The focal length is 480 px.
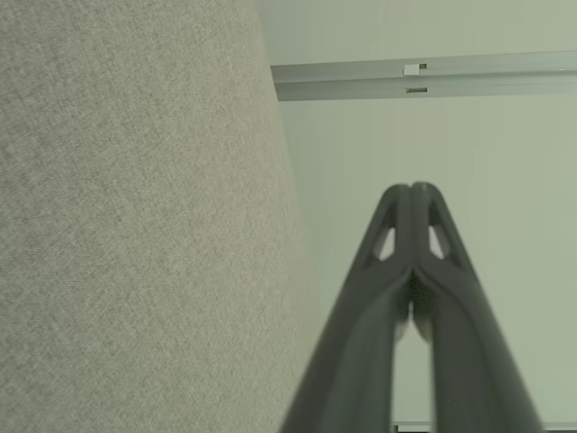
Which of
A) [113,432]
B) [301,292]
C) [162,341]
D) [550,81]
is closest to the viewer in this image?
[113,432]

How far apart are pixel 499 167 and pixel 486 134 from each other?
0.07 metres

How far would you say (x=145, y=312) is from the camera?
25.8 centimetres

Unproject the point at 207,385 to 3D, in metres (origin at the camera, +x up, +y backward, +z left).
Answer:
(-0.102, -0.316, 0.046)

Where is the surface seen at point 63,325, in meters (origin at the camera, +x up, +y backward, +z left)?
(-0.041, -0.211, 0.085)

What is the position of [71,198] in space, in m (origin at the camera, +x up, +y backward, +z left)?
(0.008, -0.212, 0.084)

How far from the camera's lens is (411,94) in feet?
2.47

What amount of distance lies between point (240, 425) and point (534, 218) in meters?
0.68

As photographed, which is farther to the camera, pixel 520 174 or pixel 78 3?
pixel 520 174

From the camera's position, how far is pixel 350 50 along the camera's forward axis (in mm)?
730

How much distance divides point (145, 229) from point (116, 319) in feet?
0.14

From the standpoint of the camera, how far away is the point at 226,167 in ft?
1.11

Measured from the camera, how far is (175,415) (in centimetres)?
28.5

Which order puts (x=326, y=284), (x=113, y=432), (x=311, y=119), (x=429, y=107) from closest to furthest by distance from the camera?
(x=113, y=432)
(x=429, y=107)
(x=311, y=119)
(x=326, y=284)

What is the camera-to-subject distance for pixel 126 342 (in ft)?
0.81

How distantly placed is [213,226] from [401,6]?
0.52 m

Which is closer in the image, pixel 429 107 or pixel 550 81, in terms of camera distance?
pixel 550 81

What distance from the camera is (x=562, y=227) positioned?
2.647 feet

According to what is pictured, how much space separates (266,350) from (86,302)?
0.21 m

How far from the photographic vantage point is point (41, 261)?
20.0 centimetres

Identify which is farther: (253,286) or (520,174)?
(520,174)

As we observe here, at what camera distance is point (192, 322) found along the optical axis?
29.8cm

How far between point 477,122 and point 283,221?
45.9cm
